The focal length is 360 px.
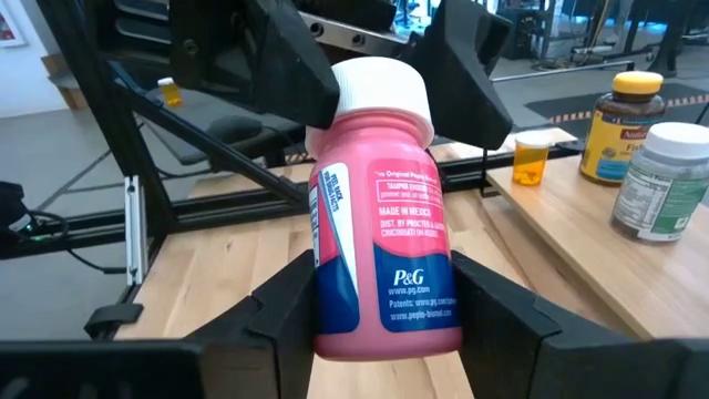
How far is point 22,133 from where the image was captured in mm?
3981

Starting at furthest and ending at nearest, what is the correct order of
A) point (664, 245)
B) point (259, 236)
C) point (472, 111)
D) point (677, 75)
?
1. point (677, 75)
2. point (259, 236)
3. point (664, 245)
4. point (472, 111)

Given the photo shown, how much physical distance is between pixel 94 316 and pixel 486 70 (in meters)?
0.491

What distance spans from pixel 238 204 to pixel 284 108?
0.530 metres

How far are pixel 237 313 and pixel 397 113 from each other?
0.064 m

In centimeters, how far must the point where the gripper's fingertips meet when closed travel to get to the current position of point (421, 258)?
2.7

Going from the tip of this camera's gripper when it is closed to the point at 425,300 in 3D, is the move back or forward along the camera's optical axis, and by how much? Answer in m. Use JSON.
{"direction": "back", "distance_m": 0.028}

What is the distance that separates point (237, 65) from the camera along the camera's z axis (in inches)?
4.91

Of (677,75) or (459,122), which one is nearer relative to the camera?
(459,122)

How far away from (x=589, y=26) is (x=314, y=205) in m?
5.159

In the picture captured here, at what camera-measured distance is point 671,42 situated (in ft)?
11.064

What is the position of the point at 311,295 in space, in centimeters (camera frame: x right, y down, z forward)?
(-0.9, 2.2, 8.5)

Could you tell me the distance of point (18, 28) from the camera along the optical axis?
3972 millimetres

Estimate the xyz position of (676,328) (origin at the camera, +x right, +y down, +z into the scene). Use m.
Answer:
(0.267, 0.104, 0.292)

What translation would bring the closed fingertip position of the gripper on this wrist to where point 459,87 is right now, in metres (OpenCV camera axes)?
(0.029, -0.061, 0.024)

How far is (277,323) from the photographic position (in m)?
0.063

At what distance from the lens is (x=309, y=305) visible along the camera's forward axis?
0.277 ft

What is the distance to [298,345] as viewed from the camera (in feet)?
0.248

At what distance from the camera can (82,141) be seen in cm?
357.5

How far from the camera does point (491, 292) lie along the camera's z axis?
3.01 inches

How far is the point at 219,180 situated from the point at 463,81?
65.0cm

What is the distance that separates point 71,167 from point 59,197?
487 millimetres

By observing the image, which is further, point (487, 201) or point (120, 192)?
point (120, 192)

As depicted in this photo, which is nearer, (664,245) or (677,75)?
(664,245)

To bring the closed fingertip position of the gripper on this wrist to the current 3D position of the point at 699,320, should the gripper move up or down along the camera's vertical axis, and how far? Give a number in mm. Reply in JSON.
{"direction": "down", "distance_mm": 81}

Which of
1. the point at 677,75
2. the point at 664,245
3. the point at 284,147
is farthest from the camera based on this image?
the point at 677,75

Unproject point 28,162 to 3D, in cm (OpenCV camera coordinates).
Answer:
(-294.7, -36.0, 324.1)
